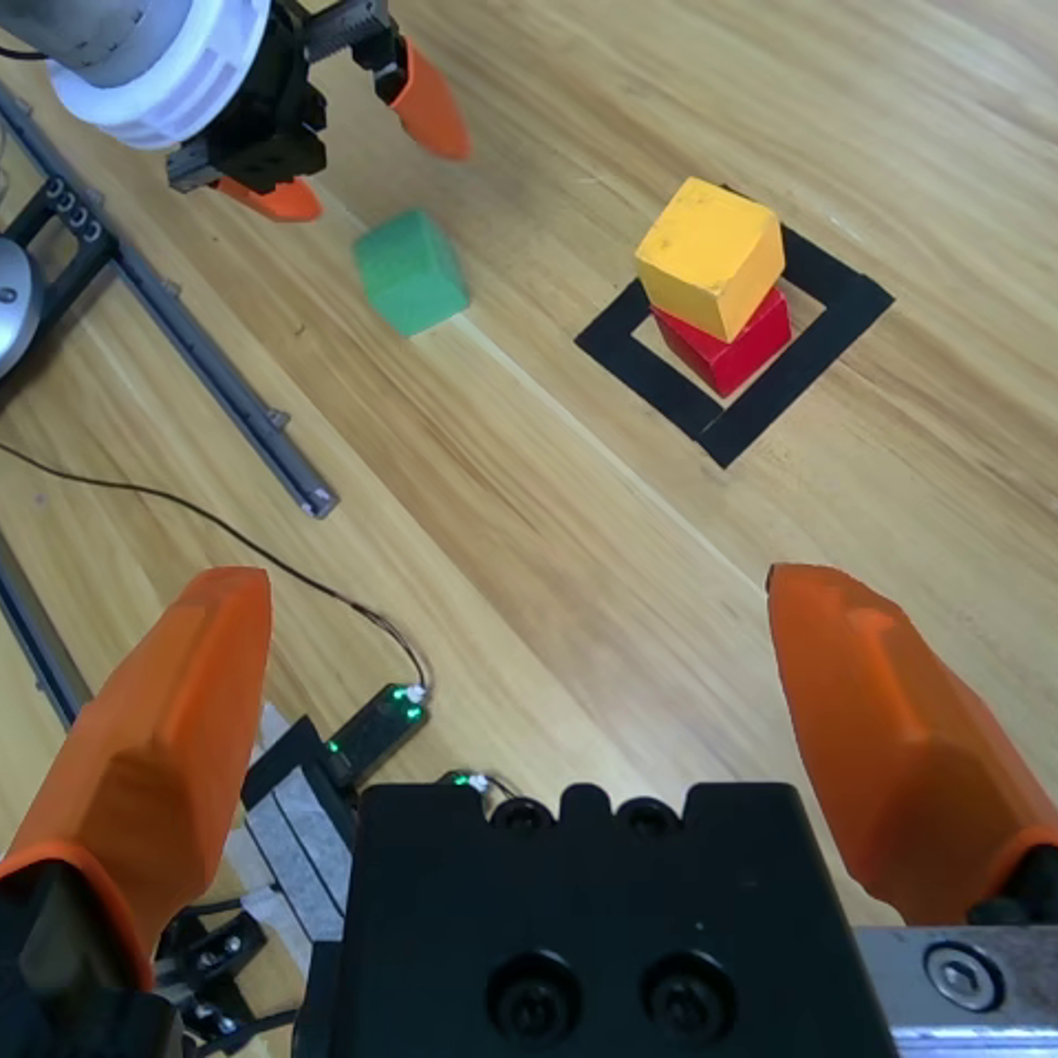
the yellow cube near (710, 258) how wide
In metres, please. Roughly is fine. 0.05 m
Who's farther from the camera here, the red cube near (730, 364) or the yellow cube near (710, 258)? The red cube
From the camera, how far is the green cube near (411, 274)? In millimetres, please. 423 mm
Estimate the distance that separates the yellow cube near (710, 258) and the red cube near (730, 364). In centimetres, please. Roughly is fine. 6 cm
